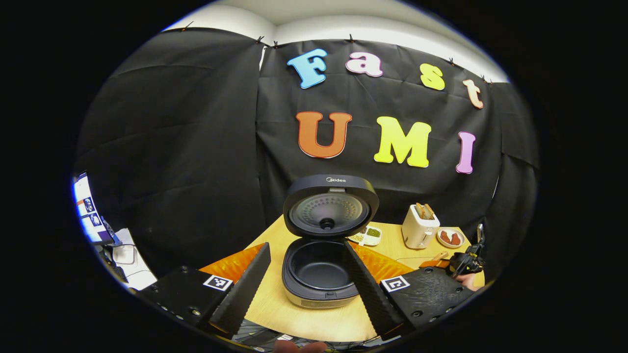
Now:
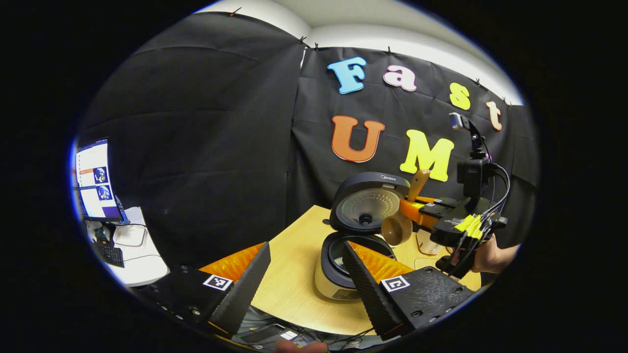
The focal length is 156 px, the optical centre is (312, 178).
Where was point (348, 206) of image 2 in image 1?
[302, 212]
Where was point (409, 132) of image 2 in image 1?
[379, 120]
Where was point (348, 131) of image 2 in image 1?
[313, 126]
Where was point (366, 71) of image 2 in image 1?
[327, 62]
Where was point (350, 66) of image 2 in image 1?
[310, 59]
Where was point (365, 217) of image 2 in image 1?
[325, 222]
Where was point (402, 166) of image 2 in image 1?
[376, 157]
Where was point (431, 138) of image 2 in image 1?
[405, 123]
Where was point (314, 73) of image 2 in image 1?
[274, 71]
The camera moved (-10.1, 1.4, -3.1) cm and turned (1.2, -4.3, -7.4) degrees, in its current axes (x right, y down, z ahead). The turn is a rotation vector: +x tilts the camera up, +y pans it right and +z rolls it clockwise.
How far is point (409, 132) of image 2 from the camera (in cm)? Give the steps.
Same point in image 1: (379, 120)
Lens distortion: too large to triangulate
Estimated depth ≈ 73.9 cm
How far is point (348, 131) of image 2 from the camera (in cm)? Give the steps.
Same point in image 1: (313, 126)
Lens distortion: too large to triangulate
Estimated depth ≈ 87.4 cm
